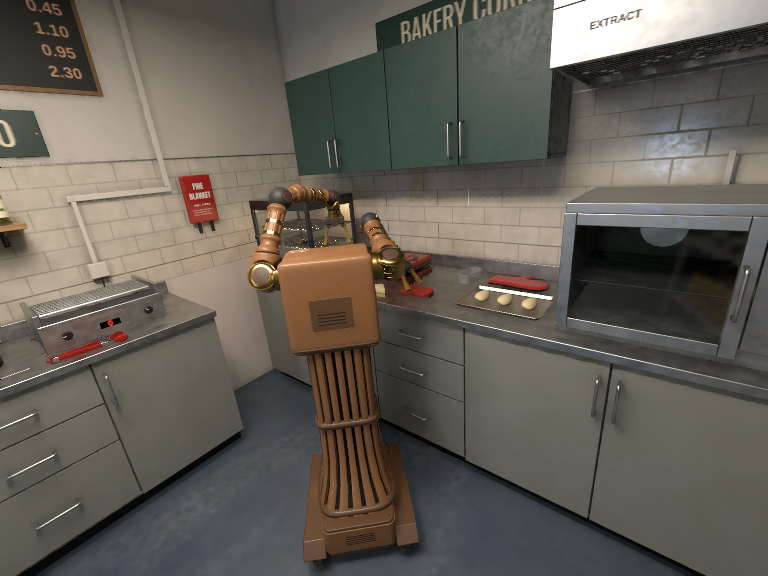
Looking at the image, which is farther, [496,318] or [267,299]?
[267,299]

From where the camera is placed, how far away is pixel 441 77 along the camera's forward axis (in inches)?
63.24

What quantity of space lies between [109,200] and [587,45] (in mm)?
2293

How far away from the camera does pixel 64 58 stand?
67.24 inches

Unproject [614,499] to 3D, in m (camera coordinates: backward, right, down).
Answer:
(-1.357, 0.881, 0.808)

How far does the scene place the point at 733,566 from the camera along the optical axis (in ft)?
3.839

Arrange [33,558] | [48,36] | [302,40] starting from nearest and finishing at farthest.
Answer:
[33,558] < [48,36] < [302,40]

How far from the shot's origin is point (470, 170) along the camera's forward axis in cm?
198.3

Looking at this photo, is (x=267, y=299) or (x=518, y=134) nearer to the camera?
(x=518, y=134)

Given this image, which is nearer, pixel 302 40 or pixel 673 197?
pixel 673 197

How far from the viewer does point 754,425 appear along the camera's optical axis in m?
1.020

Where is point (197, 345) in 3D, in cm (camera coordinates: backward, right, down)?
(-184.8, -97.1, 29.9)

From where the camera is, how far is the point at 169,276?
2227 millimetres

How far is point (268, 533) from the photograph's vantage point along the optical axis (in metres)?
1.613

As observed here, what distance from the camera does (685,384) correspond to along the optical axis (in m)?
1.095

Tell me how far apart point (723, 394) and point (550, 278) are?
3.024 ft

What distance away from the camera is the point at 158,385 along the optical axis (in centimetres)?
172.8

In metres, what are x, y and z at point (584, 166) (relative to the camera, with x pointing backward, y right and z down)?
(-1.642, 0.927, -0.562)

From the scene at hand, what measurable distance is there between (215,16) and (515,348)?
2.618 m

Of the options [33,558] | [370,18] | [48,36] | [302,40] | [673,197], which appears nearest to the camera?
[673,197]

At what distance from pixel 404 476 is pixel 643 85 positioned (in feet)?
6.473

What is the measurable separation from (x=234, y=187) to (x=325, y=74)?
986 millimetres

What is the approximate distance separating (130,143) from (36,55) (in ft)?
1.547
